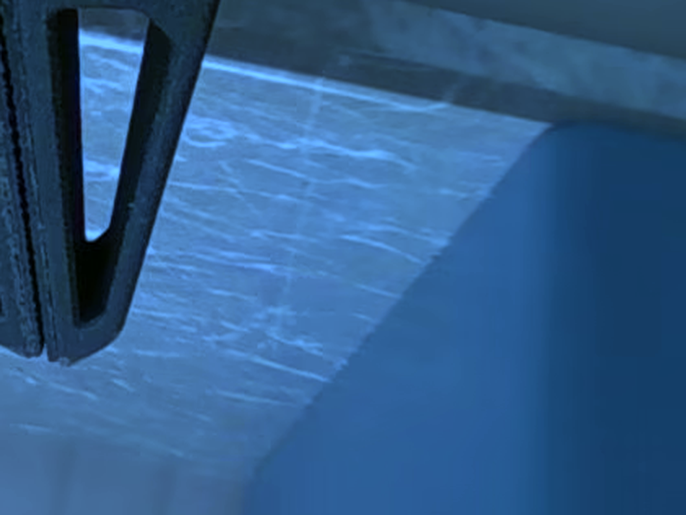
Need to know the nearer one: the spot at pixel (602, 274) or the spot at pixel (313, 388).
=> the spot at pixel (602, 274)
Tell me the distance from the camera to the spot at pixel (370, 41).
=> 32.4 centimeters
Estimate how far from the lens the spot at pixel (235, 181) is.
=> 38.6 centimeters
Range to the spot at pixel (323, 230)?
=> 41.9 centimeters
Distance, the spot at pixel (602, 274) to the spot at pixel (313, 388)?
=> 29.1 centimeters
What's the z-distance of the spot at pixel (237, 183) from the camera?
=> 38.9 centimeters
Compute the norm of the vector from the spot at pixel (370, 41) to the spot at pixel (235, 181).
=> 8.6 centimeters
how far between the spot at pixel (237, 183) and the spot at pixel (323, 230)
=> 4.6 centimeters
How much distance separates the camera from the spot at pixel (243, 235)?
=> 42.5 centimeters
